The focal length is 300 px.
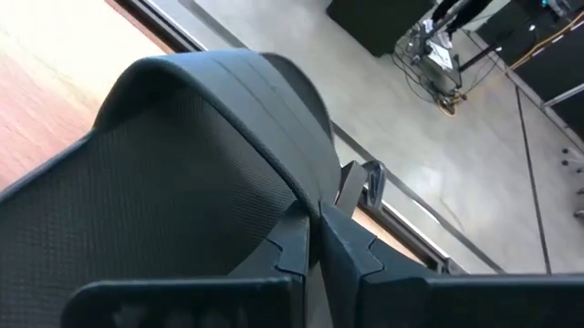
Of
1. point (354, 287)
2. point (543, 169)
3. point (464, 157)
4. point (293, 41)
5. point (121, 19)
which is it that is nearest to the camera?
point (354, 287)

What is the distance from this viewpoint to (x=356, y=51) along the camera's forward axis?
9.174 ft

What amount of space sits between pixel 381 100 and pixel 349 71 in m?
0.400

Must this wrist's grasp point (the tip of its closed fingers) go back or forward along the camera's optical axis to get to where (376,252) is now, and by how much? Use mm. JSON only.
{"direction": "back", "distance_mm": 42}

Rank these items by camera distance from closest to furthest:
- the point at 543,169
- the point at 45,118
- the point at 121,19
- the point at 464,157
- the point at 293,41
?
the point at 45,118 < the point at 121,19 < the point at 293,41 < the point at 464,157 < the point at 543,169

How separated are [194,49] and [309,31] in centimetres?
236.4

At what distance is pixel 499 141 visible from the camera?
374.4cm

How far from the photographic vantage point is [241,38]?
6.640 ft

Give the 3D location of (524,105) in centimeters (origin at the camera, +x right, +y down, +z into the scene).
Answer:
(380.5, -93.0, 477.6)

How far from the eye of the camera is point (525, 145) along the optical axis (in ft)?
13.634

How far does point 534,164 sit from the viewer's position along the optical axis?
388.7cm

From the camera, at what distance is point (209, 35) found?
1.906 metres

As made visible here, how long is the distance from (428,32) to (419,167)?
1.589 m

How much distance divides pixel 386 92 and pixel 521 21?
2542 millimetres

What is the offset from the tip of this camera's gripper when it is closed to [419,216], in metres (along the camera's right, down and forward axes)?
(0.961, 0.392, 2.126)

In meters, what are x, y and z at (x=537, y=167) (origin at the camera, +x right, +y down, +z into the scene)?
(3.319, 0.067, 3.934)

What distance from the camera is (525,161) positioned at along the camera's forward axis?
12.930 ft

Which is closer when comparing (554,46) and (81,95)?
(81,95)

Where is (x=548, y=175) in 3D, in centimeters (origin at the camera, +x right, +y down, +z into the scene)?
(353.1, 18.1, 400.8)

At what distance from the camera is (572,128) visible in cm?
457.4

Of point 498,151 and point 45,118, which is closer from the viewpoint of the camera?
point 45,118

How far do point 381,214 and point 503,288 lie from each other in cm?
39.0

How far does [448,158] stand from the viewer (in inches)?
112.79

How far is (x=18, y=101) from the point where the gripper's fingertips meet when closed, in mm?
295

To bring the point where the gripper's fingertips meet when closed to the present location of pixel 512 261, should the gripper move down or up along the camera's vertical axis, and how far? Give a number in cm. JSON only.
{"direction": "down", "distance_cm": 88.7}
